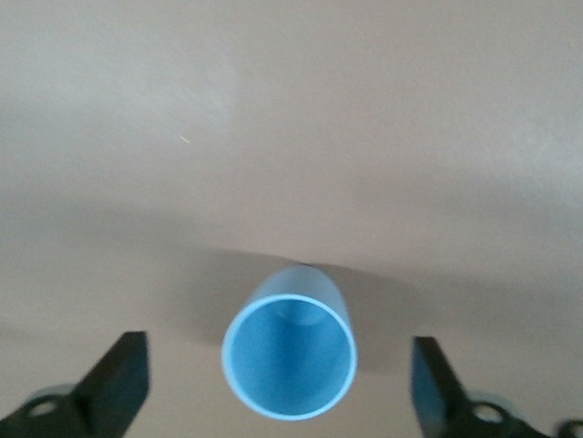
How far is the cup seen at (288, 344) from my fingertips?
19.8 centimeters

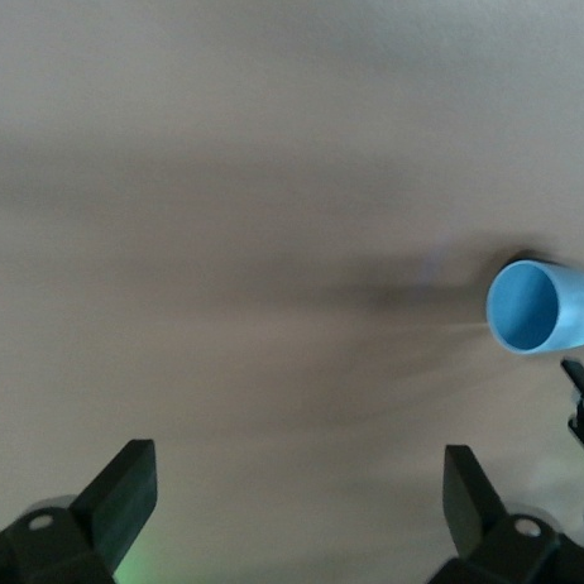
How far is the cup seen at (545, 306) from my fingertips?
32.4 centimeters

